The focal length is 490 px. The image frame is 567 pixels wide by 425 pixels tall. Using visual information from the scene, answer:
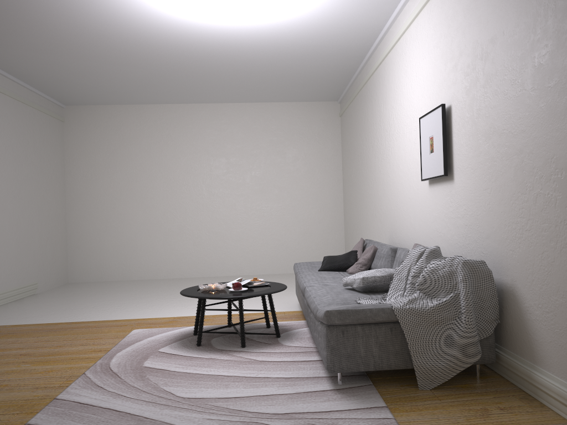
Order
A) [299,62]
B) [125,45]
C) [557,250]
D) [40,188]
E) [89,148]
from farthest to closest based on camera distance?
[89,148]
[40,188]
[299,62]
[125,45]
[557,250]

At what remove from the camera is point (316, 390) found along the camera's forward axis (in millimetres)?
2965

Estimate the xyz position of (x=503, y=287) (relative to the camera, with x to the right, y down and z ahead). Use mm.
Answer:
(1272, 473, 3113)

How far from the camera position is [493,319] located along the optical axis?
3057 mm

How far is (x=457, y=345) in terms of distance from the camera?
2906mm

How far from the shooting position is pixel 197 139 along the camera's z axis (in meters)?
9.08

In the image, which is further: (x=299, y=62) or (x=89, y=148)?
(x=89, y=148)

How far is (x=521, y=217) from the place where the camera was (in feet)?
9.42

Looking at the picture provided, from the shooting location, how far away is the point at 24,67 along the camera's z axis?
6.66 meters

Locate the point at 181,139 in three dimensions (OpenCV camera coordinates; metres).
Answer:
(-2.24, -1.36, 9.05)

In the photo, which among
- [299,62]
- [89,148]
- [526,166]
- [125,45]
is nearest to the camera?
[526,166]

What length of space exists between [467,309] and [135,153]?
7.47 metres

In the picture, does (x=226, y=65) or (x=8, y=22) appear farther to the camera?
(x=226, y=65)

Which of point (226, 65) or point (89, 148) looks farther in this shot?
point (89, 148)

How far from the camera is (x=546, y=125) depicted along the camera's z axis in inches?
102

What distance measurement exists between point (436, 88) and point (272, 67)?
11.2ft

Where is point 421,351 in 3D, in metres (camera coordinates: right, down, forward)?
(0.71, 0.83, 2.95)

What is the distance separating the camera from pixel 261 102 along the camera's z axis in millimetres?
9135

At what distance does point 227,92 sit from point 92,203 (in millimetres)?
3218

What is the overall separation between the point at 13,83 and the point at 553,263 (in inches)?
295

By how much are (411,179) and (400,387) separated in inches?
97.4

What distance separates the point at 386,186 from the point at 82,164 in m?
5.82

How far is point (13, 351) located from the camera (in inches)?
164
